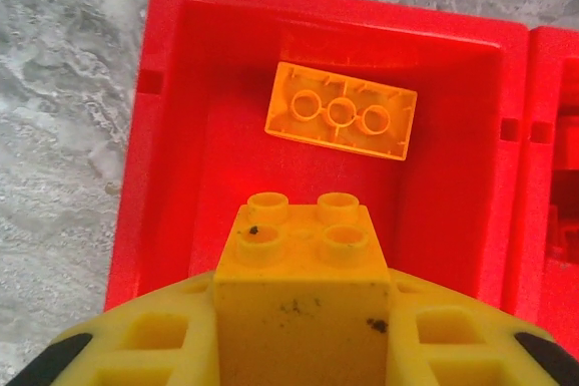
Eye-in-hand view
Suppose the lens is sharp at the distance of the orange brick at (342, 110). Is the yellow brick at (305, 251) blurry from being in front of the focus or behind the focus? in front of the focus
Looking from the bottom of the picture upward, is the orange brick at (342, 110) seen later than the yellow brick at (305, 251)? yes
